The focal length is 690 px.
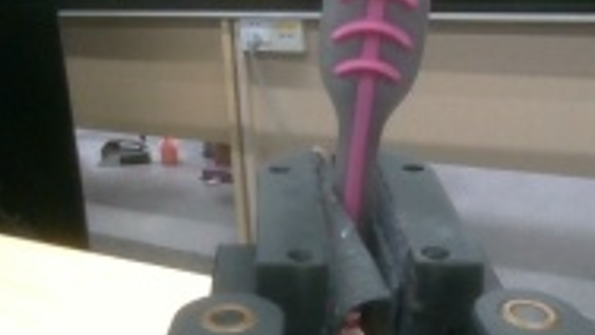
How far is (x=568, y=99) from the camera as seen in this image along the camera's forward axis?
1477 millimetres

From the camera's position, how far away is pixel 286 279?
7.8 cm

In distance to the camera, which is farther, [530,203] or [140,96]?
[530,203]

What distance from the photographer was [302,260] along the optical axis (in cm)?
8.0

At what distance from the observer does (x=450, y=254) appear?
0.08 metres

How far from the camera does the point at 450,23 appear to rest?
59.64 inches

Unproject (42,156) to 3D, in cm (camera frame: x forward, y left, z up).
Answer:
(149.7, 56.2, 2.4)

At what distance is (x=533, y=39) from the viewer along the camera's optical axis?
1459mm

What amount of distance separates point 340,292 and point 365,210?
1.8 cm

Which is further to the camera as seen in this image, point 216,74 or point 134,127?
point 134,127

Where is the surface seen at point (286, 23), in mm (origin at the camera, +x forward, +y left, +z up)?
(1651, 28, 346)

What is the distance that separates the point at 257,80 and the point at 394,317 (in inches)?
66.65

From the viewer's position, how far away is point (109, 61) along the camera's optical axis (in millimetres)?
1901

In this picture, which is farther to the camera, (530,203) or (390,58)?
(530,203)

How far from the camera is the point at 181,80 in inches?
72.13

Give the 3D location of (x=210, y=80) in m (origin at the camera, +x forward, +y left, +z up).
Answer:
(1.797, 0.229, 0.228)

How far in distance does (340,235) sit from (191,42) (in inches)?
68.36

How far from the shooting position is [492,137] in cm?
157.1

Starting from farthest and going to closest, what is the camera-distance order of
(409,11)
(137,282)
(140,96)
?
(140,96), (137,282), (409,11)

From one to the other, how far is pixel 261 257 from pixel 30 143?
1.53 m

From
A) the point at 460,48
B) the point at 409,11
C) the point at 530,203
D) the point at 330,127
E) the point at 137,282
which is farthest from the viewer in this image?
the point at 530,203

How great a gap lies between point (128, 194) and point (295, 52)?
1.02 meters

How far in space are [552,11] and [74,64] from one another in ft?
4.58
